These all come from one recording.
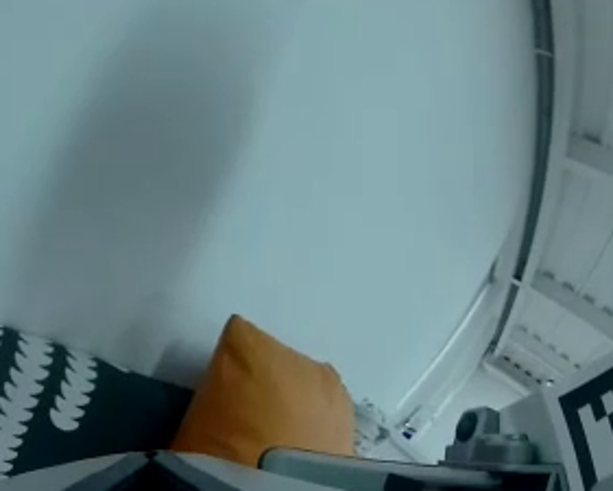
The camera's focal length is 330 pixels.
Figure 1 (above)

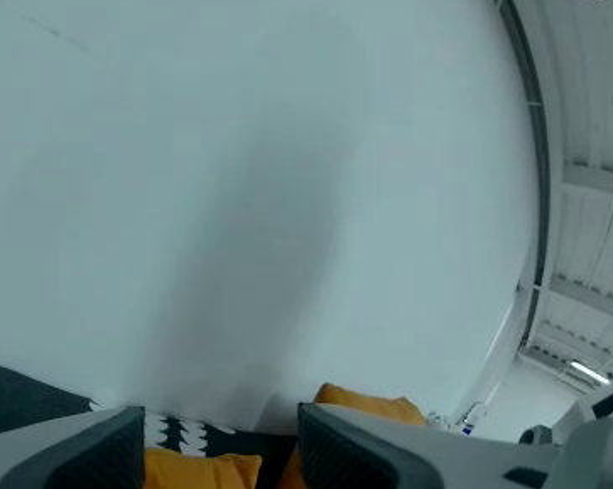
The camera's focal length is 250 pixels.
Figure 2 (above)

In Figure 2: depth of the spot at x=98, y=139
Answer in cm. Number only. 19.7
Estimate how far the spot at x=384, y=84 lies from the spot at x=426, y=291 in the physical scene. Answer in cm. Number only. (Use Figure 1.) 84.3
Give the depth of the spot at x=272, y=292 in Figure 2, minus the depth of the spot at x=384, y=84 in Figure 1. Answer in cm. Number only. -28.4
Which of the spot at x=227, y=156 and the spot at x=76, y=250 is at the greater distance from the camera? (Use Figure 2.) spot at x=227, y=156
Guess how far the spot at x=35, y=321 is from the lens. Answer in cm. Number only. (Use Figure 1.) 28.5
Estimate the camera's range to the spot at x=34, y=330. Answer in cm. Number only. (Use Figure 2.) 16.4
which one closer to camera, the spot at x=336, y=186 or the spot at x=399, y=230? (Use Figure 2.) spot at x=336, y=186
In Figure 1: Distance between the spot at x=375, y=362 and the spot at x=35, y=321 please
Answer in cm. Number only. 114.8
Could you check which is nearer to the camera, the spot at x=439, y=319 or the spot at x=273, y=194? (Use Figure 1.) spot at x=273, y=194
